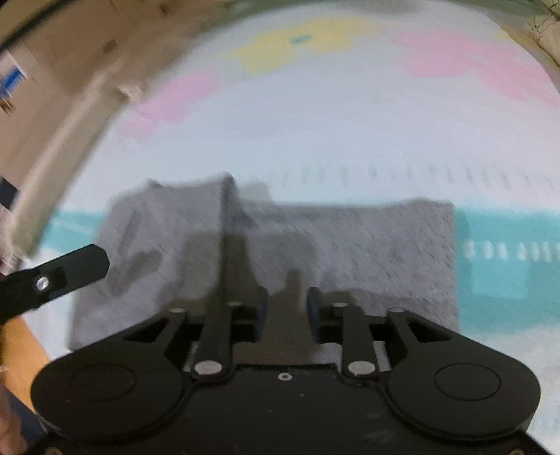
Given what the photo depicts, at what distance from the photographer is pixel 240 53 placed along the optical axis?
0.51 m

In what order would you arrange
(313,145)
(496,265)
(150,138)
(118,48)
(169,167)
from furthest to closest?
(118,48) > (150,138) > (169,167) > (313,145) > (496,265)

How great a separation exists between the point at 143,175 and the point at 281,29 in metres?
0.52

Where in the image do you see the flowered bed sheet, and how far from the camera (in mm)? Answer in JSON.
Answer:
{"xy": [315, 133], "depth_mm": 296}

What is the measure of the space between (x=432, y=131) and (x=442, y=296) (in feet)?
0.66

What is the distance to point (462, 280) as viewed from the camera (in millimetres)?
170

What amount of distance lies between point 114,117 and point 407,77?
2.473ft

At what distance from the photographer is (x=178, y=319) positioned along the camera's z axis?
0.08 metres

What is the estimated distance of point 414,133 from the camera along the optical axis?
0.25 meters

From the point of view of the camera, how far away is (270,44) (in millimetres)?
490

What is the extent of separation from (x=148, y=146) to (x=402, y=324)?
48.9cm

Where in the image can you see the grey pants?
[350,245]

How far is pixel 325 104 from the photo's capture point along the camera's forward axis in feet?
1.05

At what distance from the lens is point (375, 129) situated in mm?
272

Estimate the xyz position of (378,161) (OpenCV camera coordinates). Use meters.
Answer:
(0.094, -0.073, 0.248)

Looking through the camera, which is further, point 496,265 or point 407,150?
point 407,150

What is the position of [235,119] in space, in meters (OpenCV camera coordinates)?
(-0.077, -0.173, 0.364)

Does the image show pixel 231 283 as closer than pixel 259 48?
Yes

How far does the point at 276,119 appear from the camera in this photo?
0.33 m
